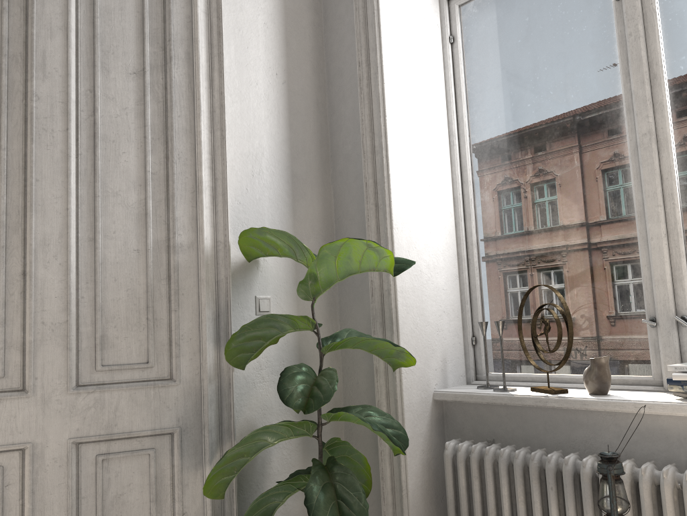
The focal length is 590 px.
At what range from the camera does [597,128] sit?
96.2 inches

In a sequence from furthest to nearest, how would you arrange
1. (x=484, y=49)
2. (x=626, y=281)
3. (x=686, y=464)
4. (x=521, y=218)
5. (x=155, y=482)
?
(x=484, y=49) > (x=521, y=218) > (x=626, y=281) > (x=155, y=482) > (x=686, y=464)

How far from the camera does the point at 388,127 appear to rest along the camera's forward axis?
260 centimetres

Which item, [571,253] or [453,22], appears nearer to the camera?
[571,253]

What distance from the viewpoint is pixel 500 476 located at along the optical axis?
7.31ft

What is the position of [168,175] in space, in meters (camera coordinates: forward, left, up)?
(2.32, 0.68, 0.34)

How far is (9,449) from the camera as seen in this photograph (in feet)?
6.61

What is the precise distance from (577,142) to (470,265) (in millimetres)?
720

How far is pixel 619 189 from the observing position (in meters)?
2.37

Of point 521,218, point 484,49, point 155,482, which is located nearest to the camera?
point 155,482

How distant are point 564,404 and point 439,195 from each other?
1105mm

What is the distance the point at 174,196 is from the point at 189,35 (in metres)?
0.67

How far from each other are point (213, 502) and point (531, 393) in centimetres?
128

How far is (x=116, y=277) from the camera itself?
2.21m

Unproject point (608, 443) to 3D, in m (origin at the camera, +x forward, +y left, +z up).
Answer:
(2.13, -0.95, -0.64)

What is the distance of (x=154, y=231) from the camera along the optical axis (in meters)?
2.28

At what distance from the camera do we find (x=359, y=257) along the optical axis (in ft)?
6.69

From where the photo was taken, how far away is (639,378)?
7.44ft

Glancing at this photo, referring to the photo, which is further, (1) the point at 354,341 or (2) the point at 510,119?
(2) the point at 510,119

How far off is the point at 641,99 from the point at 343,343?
1471 mm

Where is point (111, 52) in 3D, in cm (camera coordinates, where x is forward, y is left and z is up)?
(230, 90, 81)

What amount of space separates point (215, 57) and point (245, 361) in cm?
123

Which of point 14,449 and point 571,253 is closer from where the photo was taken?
point 14,449
